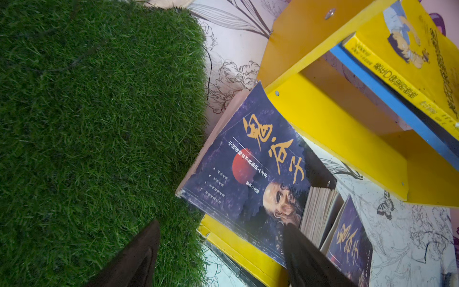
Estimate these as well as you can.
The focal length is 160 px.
Operator: Does hugging the left side of the frame give more or less clearance from the yellow book than hugging the right side?
Robot: more
Operator: If the yellow book and the turf swapped places, which way would the turf have to move across the image, left or right?
Robot: right
Operator: Compared with the left side of the image, does the right side show less or more of the turf?
Robot: less
